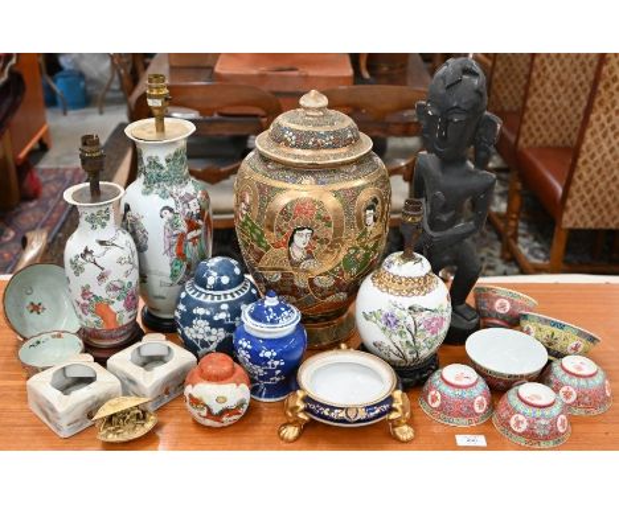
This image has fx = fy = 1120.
Operator: How much is the width of the large satsuma style ginger jar @ (314,213)?
[A] 0.03 m
[B] 0.26 m
[C] 0.13 m
[D] 0.07 m
Robot: [B] 0.26 m
Operator: the carved dark wood figure, width
[A] 0.14 m
[B] 0.60 m
[C] 0.29 m
Robot: [A] 0.14 m
Operator: How long is the carved dark wood figure in reality?
[A] 0.49 m
[B] 0.23 m
Robot: [A] 0.49 m
Operator: Do you know how wide the famille rose vase lamp @ (165,209) is?
[A] 0.03 m
[B] 0.07 m
[C] 0.16 m
[D] 0.33 m
Robot: [C] 0.16 m
Operator: Please check if the small blue and white ginger jar @ (270,347)'s width goes beyond 0.05 m.
[A] Yes
[B] No
Robot: [A] Yes
Operator: If you measured the famille rose vase lamp @ (165,209) with a tape, what would you get along its longest side?
[A] 0.77 m
[B] 0.46 m
Robot: [B] 0.46 m
Operator: Compute the depth of the carved dark wood figure in camera coordinates.
[A] 0.44 m
[B] 0.21 m
[C] 0.93 m
[D] 1.95 m
Robot: [D] 1.95 m
Operator: Guess the length of the large satsuma style ginger jar @ (314,213).
[A] 0.74 m
[B] 0.43 m
[C] 0.25 m
Robot: [B] 0.43 m
